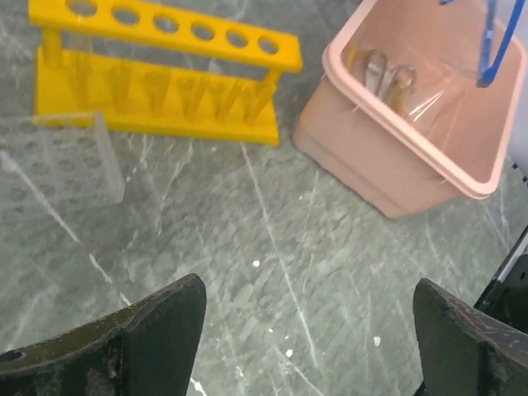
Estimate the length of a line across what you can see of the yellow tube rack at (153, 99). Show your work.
Physical span ≈ 22.5 cm
Edges: (35, 56), (278, 79)
Apparent span = √((278 - 35)² + (79 - 56)²) = 244 px
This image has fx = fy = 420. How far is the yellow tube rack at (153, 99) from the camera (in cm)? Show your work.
Depth = focal length · physical span / apparent span = 420 · 22.5 / 244 = 38.7 cm
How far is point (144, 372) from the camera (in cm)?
9.8
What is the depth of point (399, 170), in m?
0.435
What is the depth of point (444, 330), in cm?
10.9
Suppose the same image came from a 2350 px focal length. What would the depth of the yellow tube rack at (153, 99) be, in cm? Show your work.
Depth = focal length · physical span / apparent span = 2350 · 22.5 / 244 = 216.7 cm
